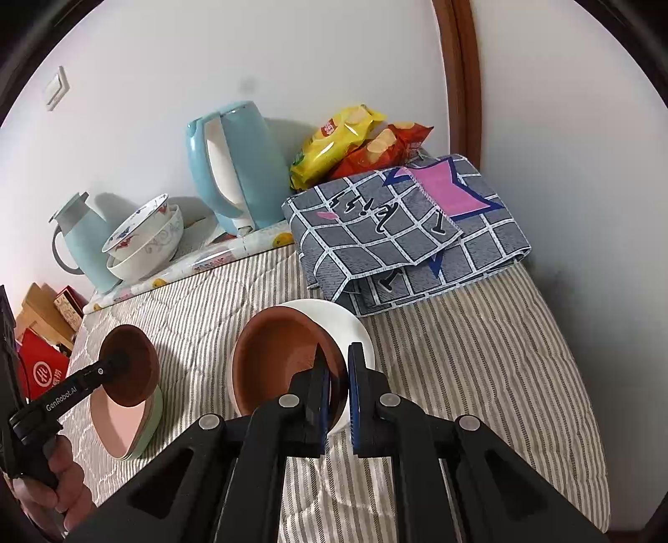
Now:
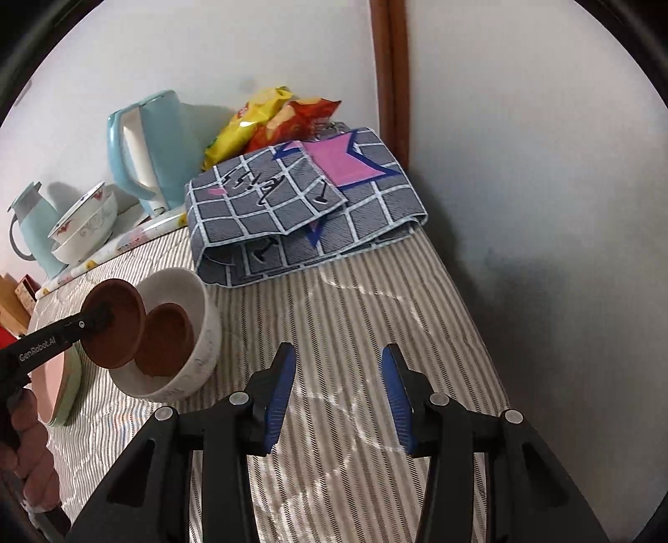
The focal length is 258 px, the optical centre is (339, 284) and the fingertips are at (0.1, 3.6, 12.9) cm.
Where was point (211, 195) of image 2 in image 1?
[322, 219]
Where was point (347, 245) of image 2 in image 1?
[466, 275]
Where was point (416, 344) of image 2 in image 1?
[531, 364]
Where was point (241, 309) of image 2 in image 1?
[374, 338]
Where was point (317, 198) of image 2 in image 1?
[434, 228]
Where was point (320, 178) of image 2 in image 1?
[434, 208]
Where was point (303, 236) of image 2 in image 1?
[425, 265]
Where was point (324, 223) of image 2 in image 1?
[443, 253]
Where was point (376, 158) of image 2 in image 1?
[477, 189]
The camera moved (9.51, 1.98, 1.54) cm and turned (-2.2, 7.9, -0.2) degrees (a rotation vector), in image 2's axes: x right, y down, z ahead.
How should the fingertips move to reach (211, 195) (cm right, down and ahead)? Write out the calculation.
In image 1: (322, 219)
Lens distortion: too large to triangulate
Depth ≈ 26.7 cm
Right of the camera ≈ -15.3 cm
Down from the camera ≈ -10.7 cm
From the fingertips = (right, down, depth) - fingertips = (-15.3, -10.7, 26.7) - (0.1, 3.6, 12.9) = (-15.4, -14.3, 13.8) cm
If I closed now, would that point be between the fingertips? no
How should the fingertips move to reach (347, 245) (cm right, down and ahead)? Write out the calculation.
In image 1: (466, 275)
Lens distortion: too large to triangulate
Depth ≈ 25.9 cm
Right of the camera = (x - centre x) × depth / focal length = (347 - 339) × 25.9 / 258 = 0.8 cm
Down from the camera = (y - centre y) × depth / focal length = (245 - 284) × 25.9 / 258 = -3.9 cm
From the fingertips = (right, down, depth) - fingertips = (0.8, -3.9, 25.9) - (0.1, 3.6, 12.9) = (0.7, -7.5, 13.0) cm
If I closed now, would that point be between the fingertips? no
